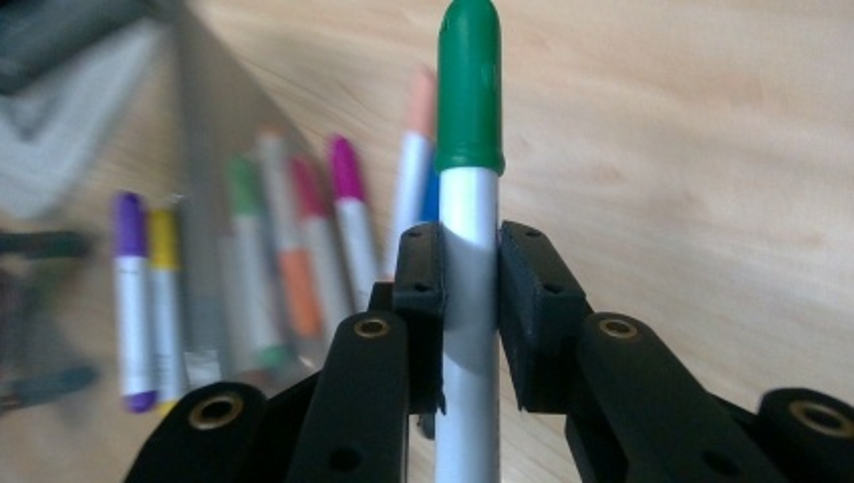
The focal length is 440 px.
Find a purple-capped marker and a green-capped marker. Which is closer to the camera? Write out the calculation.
Purple-capped marker: at (137, 383), depth: about 23.3 cm
Green-capped marker: at (470, 35), depth: about 10.3 cm
Comparison: 10.3 < 23.3
Closer: green-capped marker
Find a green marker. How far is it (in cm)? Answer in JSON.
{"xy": [470, 155], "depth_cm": 9.8}
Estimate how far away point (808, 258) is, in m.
0.183
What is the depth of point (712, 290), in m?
0.191
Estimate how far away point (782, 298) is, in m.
0.182
